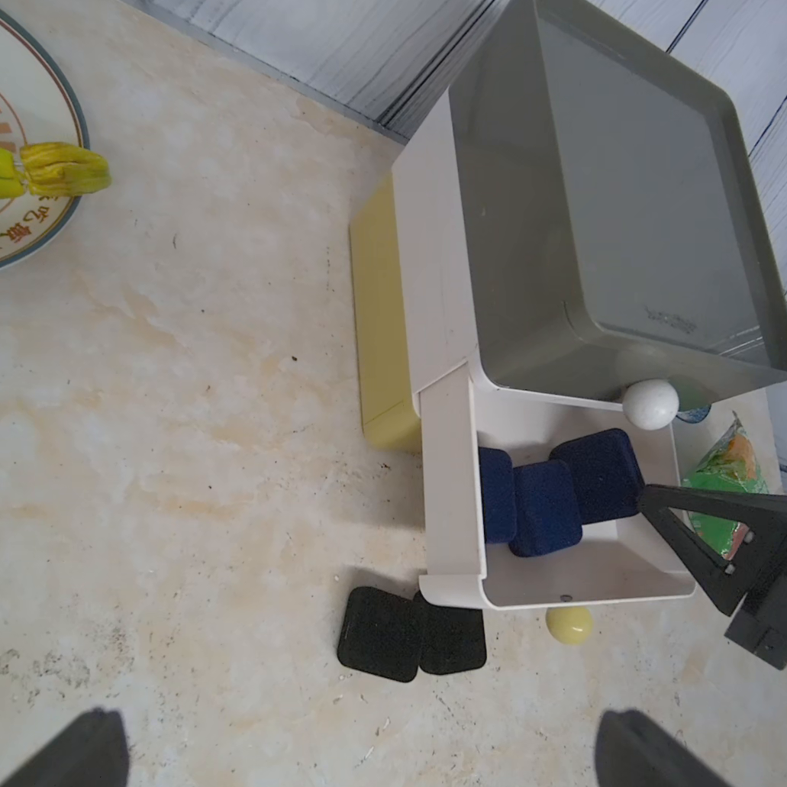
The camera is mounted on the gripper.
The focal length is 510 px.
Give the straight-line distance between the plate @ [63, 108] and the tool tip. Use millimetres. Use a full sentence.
The plate @ [63, 108] lies roughly 397 millimetres from the fingertips.

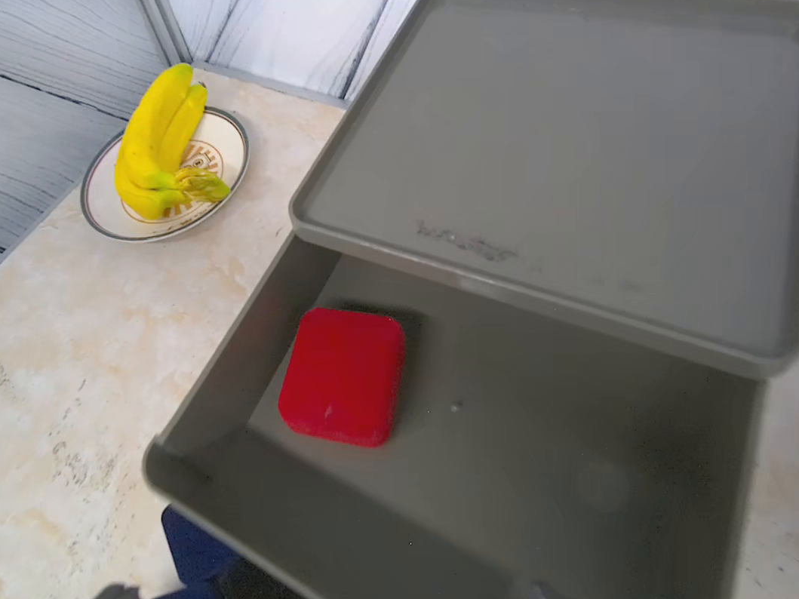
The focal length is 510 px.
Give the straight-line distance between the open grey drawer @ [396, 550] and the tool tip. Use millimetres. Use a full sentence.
The open grey drawer @ [396, 550] lies roughly 132 millimetres from the fingertips.

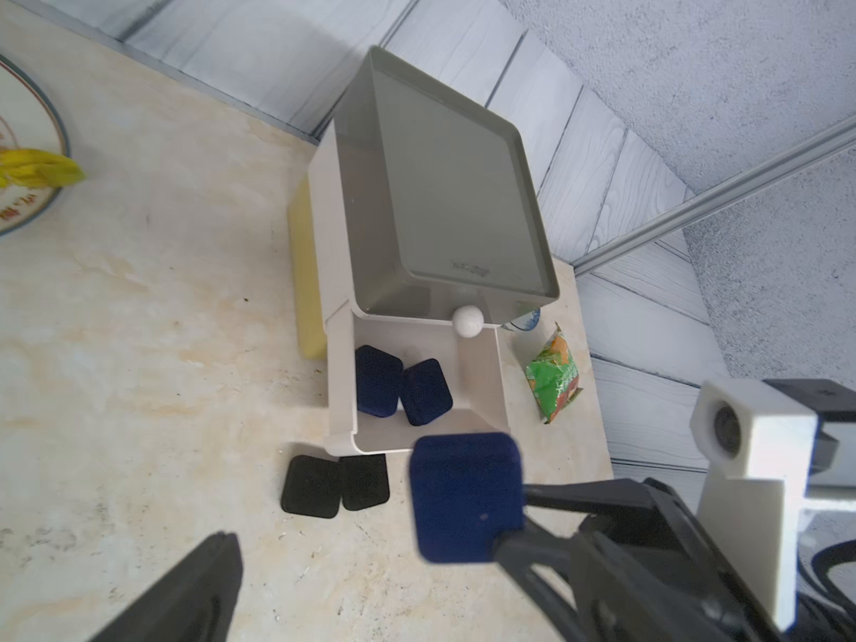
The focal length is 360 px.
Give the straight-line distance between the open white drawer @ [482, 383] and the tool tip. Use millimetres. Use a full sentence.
The open white drawer @ [482, 383] lies roughly 338 millimetres from the fingertips.

